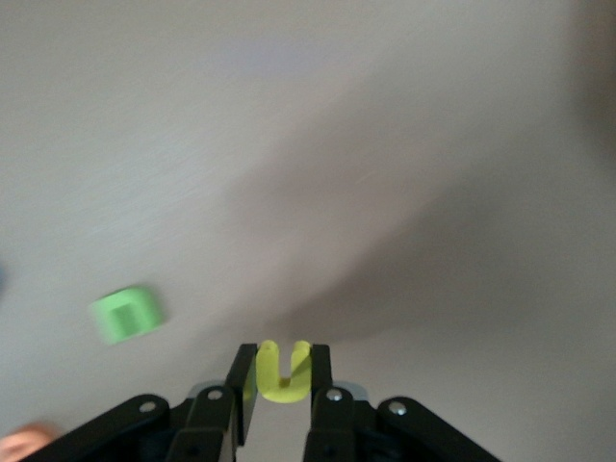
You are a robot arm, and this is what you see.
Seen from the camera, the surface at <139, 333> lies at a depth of 186 mm.
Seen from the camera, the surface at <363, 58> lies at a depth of 173 mm.
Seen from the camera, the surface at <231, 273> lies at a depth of 187 mm.
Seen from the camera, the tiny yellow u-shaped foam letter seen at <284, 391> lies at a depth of 146 mm.
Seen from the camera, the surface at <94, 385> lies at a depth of 194 mm.
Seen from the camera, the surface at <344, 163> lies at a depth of 180 mm.
